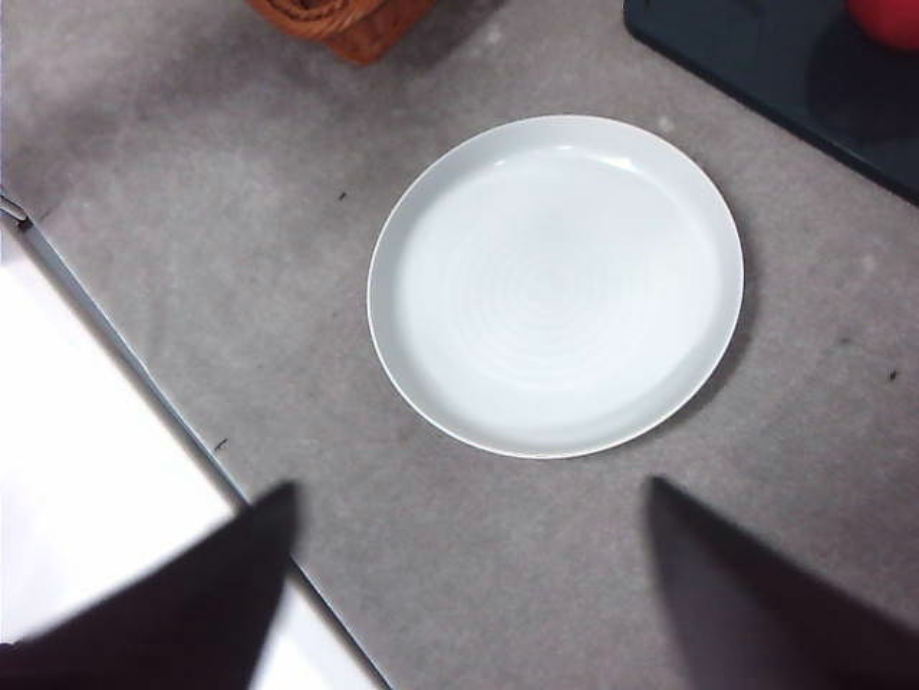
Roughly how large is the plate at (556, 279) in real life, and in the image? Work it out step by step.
Physical size ≈ 18.5 cm
Opposite edges: (368, 286), (741, 286)
Apparent size = 741 − 368 = 373 px
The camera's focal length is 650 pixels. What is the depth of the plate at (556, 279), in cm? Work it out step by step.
Distance = focal length × physical size / apparent size = 650 × 18.5 / 373 = 32.2 cm
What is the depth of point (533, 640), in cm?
28.3
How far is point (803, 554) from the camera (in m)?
0.272
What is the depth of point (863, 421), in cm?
28.4
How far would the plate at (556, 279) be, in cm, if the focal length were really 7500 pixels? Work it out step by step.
Distance = focal length × physical size / apparent size = 7500 × 18.5 / 373 = 372.0 cm
